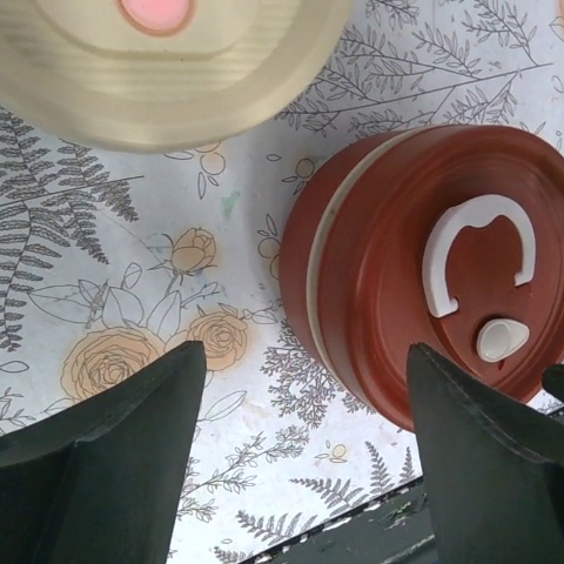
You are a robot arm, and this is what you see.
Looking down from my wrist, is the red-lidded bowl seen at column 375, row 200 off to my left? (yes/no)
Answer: no
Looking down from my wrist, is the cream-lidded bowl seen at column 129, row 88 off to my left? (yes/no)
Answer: yes
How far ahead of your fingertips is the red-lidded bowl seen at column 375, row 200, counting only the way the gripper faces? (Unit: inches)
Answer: about 1.6 inches
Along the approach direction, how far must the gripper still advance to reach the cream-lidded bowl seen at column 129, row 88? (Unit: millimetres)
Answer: about 35 millimetres
